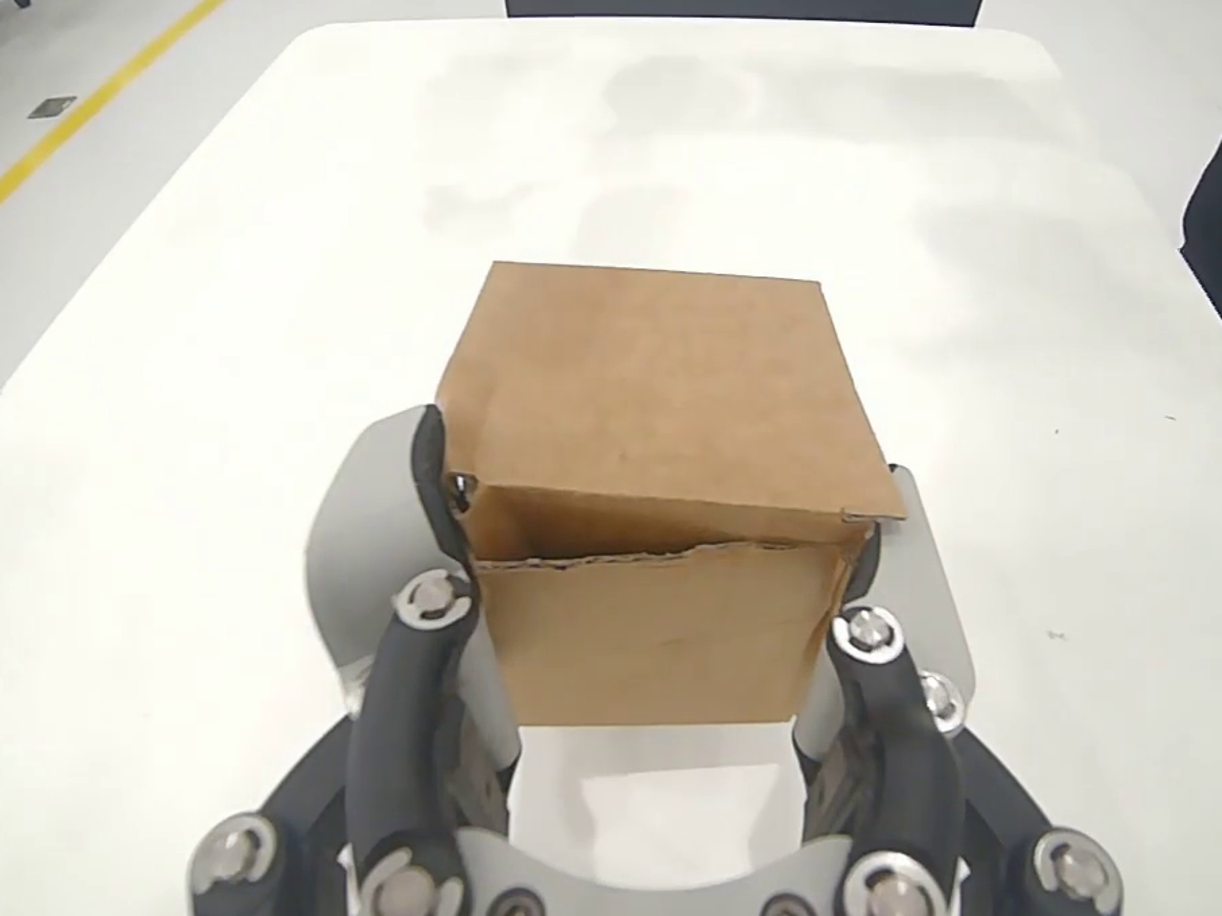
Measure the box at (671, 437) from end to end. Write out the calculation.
True span ≈ 10.3 cm
Edge pixels: (671, 273), (671, 723)
Span in pixels = 723 - 273 = 450 px
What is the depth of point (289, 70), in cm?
47.1
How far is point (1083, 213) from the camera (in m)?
0.354
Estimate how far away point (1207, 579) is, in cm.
22.8
